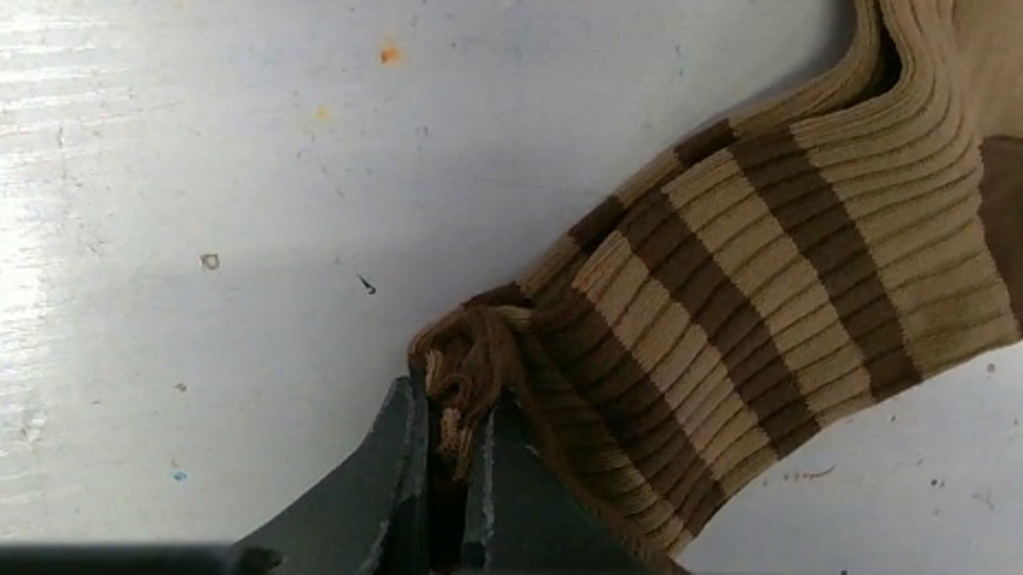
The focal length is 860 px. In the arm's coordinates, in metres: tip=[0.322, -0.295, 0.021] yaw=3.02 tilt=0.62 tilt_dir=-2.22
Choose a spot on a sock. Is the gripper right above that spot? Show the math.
Sock: pixel (822, 262)
Going straight down, the gripper lands at: (446, 374)
Error right in the image ~ 0.071 m
Error up in the image ~ 0.019 m
Image right, in the arm's axes = (cos(yaw), sin(yaw)) = (cos(3.02), sin(3.02)) = (-0.993, 0.121)
Image up, in the arm's axes = (-sin(yaw), cos(yaw)) = (-0.121, -0.993)
Move = error right * image right + error up * image up = 0.071 * (-0.993, 0.121) + 0.019 * (-0.121, -0.993) = (-0.073, -0.010) m
Target = tip + move = (0.322, -0.295) + (-0.073, -0.010) = (0.249, -0.305) m
Length of the move = sqrt((-0.073)**2 + (-0.010)**2) = 0.074 m
Lined up (within 0.02 m)? 0.074 >= 0.02, so no
